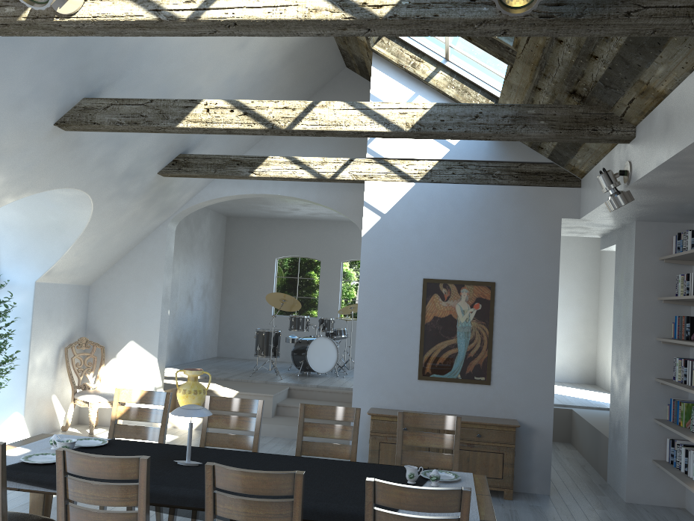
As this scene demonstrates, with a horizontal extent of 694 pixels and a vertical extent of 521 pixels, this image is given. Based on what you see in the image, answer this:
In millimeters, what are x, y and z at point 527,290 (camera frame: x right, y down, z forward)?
(1838, 304, 6719)

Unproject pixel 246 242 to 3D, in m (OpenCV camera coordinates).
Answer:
(-2.10, -0.37, 13.89)

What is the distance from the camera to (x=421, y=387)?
6.81 meters

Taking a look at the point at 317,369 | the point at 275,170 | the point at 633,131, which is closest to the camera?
the point at 633,131

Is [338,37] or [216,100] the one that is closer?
[216,100]

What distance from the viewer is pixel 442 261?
270 inches

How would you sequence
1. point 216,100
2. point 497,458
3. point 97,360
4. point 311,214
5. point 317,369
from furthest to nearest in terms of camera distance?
point 311,214 > point 317,369 > point 97,360 > point 497,458 > point 216,100

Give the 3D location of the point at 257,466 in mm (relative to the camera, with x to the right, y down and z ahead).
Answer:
(-551, 1269, 4068)

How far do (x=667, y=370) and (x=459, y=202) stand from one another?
2621 millimetres

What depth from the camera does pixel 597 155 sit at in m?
5.81

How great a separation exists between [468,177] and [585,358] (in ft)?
23.7

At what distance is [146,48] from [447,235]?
3.38 meters

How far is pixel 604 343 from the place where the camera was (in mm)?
12063

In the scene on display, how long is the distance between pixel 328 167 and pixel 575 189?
2.57 meters

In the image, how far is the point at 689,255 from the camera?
5.90 meters

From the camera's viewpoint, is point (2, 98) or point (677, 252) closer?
point (2, 98)

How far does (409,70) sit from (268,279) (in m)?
7.56

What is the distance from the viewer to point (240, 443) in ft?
16.5

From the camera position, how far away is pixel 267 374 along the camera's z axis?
36.3ft

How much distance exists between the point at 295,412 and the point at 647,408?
15.3 ft

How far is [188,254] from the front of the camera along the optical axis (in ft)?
39.6

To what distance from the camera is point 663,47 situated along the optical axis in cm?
364
